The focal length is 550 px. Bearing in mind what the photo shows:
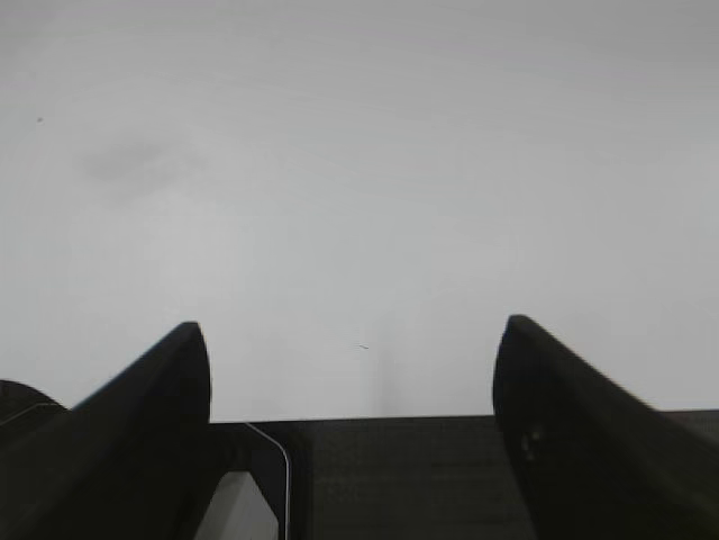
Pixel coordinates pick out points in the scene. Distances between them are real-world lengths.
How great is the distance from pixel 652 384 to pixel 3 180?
0.359 m

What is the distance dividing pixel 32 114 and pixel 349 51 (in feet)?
0.577

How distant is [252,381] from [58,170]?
0.153m

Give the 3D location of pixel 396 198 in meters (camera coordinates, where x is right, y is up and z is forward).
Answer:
(0.019, 0.028, 0.300)

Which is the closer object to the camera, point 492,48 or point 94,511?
point 94,511

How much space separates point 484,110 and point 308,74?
10.0 centimetres

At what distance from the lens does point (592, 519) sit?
0.081 meters

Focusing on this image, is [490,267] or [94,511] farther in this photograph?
[490,267]

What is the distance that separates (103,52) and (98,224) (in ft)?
0.314

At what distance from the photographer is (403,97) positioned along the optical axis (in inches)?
12.13

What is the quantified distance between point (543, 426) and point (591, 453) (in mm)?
17

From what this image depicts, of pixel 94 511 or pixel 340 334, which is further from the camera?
pixel 340 334

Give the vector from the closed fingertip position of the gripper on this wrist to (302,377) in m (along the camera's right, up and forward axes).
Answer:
(-0.030, -0.041, 0.166)

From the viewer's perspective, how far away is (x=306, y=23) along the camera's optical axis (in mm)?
311

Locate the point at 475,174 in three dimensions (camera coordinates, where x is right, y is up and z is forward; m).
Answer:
(0.063, 0.041, 0.304)

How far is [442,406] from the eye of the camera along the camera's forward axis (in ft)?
0.942

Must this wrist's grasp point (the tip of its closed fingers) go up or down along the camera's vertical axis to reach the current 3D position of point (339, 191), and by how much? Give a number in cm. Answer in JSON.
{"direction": "up", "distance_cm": 5.7}

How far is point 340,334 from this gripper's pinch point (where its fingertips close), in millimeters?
171

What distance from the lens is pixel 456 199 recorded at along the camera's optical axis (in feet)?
0.989

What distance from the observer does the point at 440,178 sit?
0.303 metres

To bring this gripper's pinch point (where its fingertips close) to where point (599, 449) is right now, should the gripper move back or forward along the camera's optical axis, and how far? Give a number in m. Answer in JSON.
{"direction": "back", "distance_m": 0.042}

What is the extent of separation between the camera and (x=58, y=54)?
0.305 m

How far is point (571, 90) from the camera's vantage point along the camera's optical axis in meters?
0.311

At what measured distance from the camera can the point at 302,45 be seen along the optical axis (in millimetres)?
310

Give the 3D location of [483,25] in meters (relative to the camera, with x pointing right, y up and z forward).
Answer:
(0.069, 0.127, 0.314)
